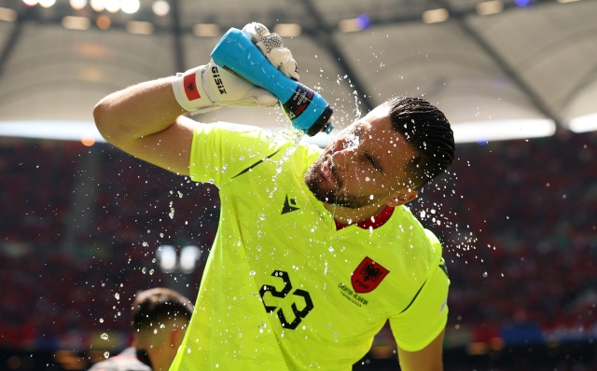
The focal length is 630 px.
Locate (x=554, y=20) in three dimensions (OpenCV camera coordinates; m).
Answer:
(4.66, -3.00, 11.41)

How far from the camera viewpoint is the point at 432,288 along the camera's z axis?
2.54 m

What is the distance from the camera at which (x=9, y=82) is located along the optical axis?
12.0m

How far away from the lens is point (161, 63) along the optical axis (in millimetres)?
12156

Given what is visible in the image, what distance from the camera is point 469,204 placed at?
641 inches

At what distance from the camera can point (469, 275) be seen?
14.8m

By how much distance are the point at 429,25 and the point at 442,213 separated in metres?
6.00

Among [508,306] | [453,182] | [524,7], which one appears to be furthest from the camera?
[453,182]

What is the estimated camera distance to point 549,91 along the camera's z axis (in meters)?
12.6

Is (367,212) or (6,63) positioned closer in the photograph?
(367,212)

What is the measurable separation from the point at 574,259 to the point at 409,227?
13.7 metres

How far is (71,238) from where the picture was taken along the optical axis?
15422 millimetres

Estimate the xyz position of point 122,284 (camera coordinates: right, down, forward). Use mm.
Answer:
(-4336, 2450, 15469)

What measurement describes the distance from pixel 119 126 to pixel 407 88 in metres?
10.5

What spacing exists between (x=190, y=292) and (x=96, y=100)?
4.45m

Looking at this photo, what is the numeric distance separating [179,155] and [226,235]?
1.21ft

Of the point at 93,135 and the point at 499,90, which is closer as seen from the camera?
the point at 499,90

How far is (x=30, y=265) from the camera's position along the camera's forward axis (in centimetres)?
1468

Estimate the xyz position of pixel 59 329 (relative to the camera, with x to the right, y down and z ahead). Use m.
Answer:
(-4.94, 2.98, 12.96)

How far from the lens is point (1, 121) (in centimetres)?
1370

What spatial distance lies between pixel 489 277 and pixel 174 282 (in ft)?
23.7

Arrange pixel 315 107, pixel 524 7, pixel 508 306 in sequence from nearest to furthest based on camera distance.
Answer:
1. pixel 315 107
2. pixel 524 7
3. pixel 508 306

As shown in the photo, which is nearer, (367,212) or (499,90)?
(367,212)
